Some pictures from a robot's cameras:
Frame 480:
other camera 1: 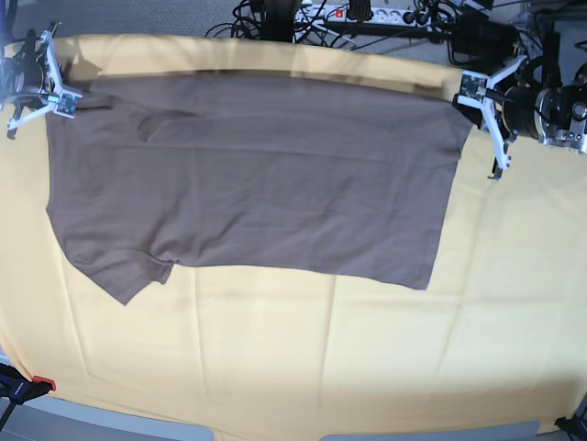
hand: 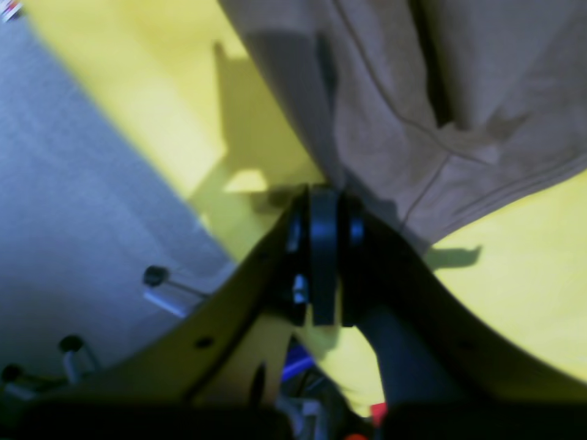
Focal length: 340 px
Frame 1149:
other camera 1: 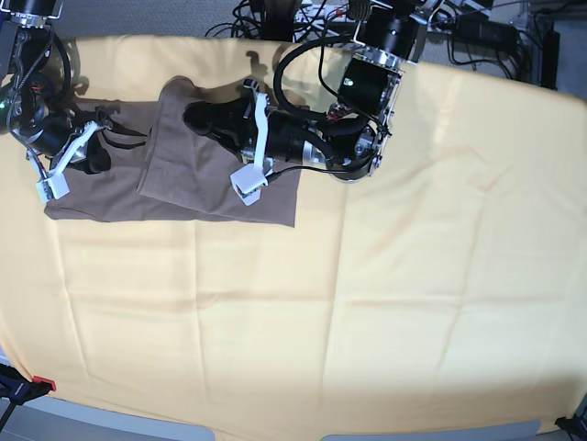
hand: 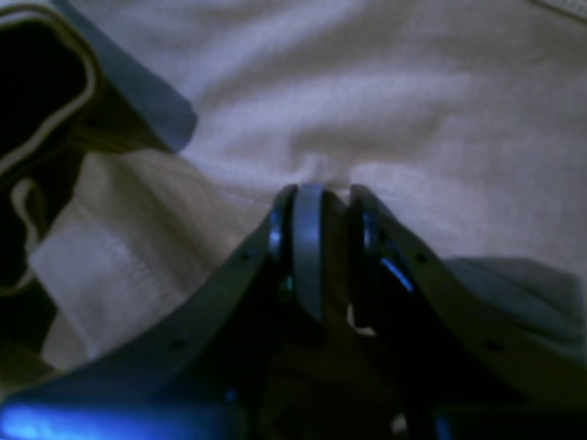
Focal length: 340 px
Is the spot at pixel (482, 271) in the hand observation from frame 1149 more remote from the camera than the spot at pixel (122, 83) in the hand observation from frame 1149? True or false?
false
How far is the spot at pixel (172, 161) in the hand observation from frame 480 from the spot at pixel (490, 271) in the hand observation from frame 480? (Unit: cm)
14.9
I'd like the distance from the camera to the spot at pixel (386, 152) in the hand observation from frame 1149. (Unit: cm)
10.9
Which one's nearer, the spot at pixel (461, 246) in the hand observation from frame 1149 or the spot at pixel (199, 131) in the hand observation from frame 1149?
spot at pixel (461, 246) in the hand observation from frame 1149
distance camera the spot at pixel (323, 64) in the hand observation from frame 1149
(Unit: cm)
10.9
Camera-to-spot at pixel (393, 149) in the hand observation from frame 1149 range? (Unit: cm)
10.8
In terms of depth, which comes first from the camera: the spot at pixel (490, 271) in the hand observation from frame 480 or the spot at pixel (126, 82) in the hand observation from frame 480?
spot at pixel (126, 82) in the hand observation from frame 480
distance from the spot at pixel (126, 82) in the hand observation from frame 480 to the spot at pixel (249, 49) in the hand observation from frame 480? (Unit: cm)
3.9
